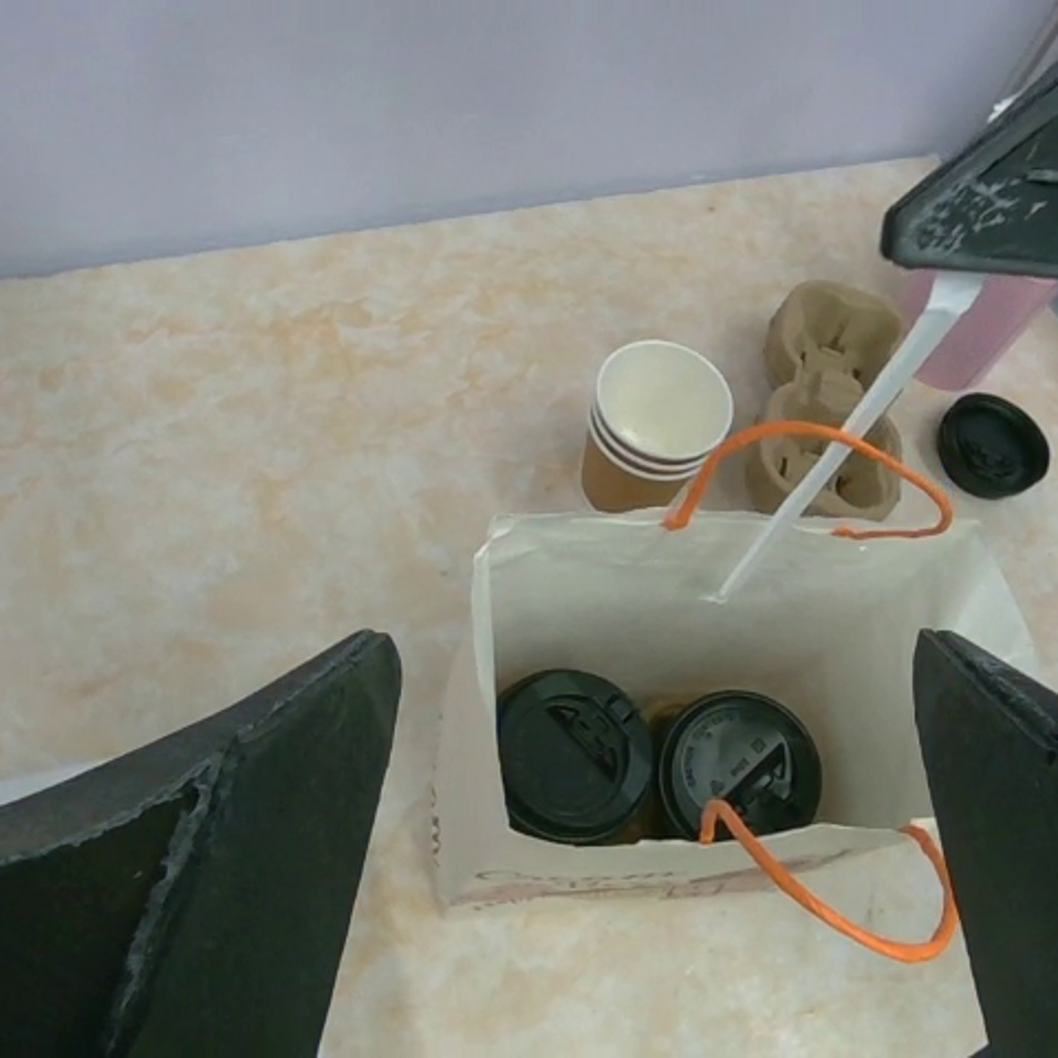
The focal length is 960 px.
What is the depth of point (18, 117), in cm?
56.7
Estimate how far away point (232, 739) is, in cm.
9.7
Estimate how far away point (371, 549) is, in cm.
62.1
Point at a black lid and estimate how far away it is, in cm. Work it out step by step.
Pixel: (990, 441)
Edge pixels: (960, 401), (1019, 491)
Size in the image = sqrt((1019 - 960)^2 + (491 - 401)^2) = 108 px
True size ≈ 8.9 cm
Distance = focal length * true size / size in the image = 960 * 8.9 / 108 = 79.1 cm
